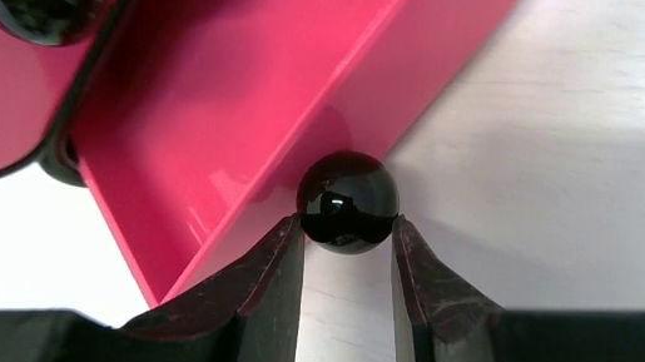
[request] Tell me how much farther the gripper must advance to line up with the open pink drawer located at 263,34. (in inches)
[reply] 3.5
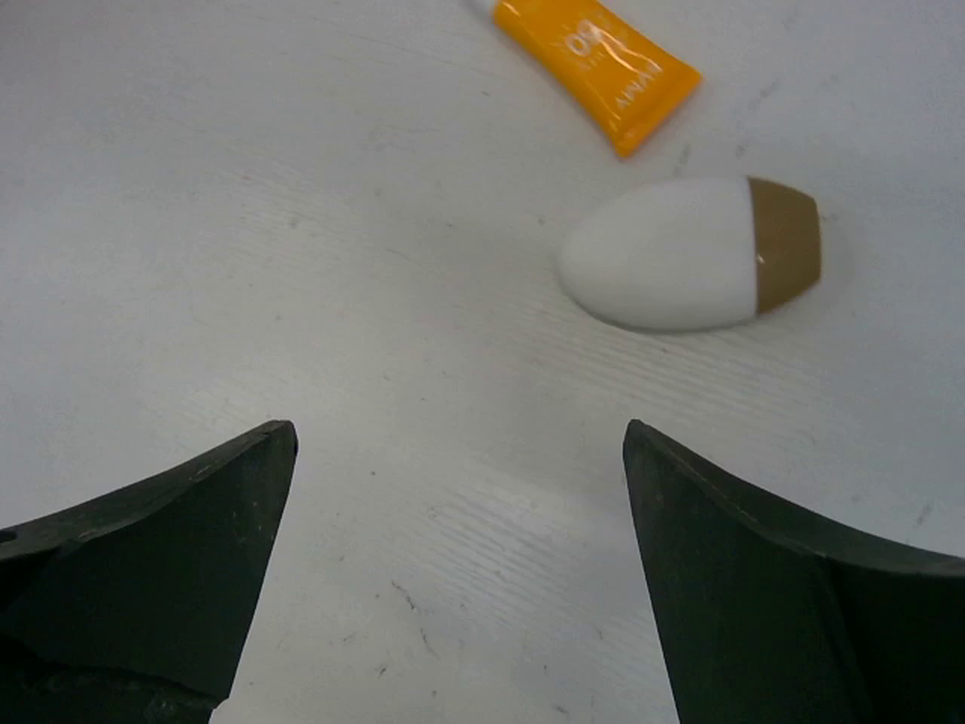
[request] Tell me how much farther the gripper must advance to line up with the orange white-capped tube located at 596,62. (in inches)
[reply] 6.9
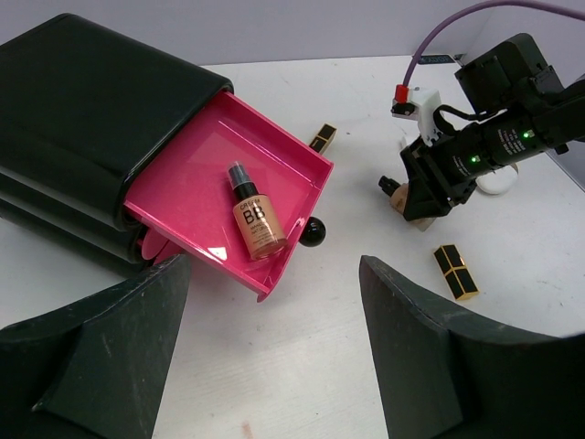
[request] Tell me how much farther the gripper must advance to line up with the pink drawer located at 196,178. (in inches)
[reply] 6.7
